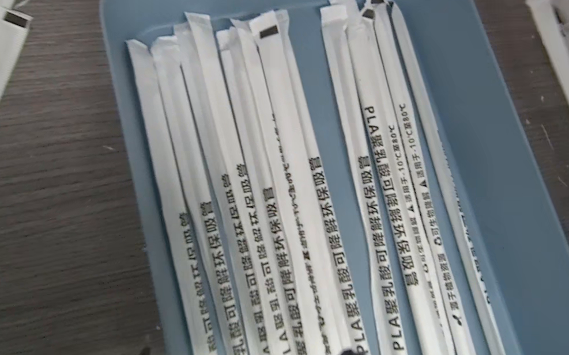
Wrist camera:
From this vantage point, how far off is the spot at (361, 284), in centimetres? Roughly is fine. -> 20
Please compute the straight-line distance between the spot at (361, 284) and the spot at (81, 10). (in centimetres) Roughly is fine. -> 19
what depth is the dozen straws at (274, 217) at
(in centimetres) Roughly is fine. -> 19
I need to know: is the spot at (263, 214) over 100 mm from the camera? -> yep
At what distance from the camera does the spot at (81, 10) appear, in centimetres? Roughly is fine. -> 19
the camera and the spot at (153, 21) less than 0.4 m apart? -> yep
